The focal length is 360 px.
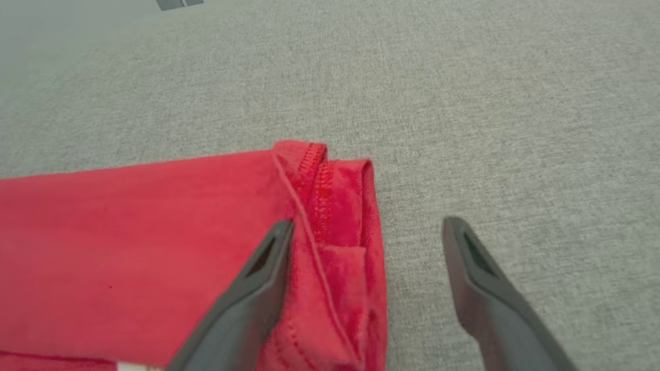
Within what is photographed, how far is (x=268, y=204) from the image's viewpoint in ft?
0.46

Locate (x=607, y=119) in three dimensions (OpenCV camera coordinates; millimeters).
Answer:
(124, -30, 153)

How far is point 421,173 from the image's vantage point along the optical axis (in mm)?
151

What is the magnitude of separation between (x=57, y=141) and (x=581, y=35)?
304 millimetres

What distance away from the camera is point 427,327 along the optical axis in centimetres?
11.2

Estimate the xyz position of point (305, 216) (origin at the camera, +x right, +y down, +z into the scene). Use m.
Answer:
(-0.008, 0.010, 0.119)

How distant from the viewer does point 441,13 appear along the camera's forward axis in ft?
0.79

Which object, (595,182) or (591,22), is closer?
(595,182)

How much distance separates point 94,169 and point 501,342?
0.20 meters

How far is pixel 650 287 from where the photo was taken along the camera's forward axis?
4.15 inches

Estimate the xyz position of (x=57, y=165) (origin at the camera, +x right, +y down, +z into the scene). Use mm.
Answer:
(-141, -10, 196)

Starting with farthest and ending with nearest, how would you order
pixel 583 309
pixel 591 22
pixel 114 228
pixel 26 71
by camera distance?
pixel 26 71, pixel 591 22, pixel 114 228, pixel 583 309

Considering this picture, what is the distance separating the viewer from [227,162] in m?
0.16

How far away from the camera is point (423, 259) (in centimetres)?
12.6

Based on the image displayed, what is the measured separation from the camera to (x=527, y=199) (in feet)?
0.44

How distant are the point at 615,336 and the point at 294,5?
0.951 feet

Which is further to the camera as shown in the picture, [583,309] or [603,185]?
[603,185]

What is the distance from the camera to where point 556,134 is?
5.99 inches

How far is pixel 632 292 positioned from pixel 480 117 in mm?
93

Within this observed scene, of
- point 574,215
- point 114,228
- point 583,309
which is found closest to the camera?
point 583,309

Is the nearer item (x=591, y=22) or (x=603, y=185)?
(x=603, y=185)

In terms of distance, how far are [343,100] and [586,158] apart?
11.4 cm

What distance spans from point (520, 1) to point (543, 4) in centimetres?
1.5
